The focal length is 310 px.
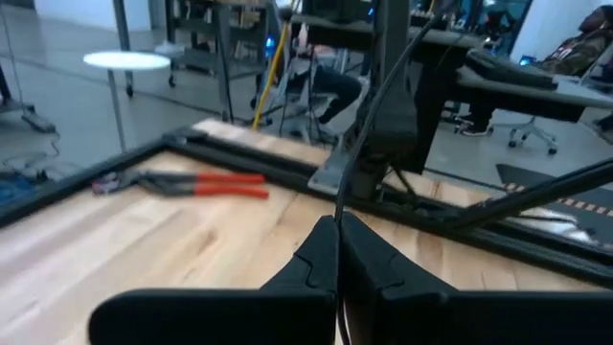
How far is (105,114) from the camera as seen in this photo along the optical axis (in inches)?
100.58

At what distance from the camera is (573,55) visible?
8.774 ft

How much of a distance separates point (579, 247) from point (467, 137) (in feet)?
9.57

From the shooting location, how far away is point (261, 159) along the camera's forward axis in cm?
58.3

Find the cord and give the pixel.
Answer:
[367, 124]

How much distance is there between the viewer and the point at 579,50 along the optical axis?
8.701ft

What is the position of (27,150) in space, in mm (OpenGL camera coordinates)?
(-1763, 154, -1922)

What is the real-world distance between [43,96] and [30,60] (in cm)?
101.7

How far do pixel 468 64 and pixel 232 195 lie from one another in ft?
2.44

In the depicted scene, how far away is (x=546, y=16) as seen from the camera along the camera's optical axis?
350.9 cm

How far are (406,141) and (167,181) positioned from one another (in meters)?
0.36

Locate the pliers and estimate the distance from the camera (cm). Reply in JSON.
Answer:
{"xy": [183, 182], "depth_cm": 48.6}

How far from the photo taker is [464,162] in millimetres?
2504

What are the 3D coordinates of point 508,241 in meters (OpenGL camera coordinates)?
(0.289, -0.095, -0.447)

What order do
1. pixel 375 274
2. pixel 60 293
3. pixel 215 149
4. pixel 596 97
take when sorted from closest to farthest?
1. pixel 375 274
2. pixel 60 293
3. pixel 215 149
4. pixel 596 97

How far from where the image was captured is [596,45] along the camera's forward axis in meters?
2.60

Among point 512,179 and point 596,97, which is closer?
point 596,97

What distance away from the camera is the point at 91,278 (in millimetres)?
325

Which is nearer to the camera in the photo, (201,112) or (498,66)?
(498,66)
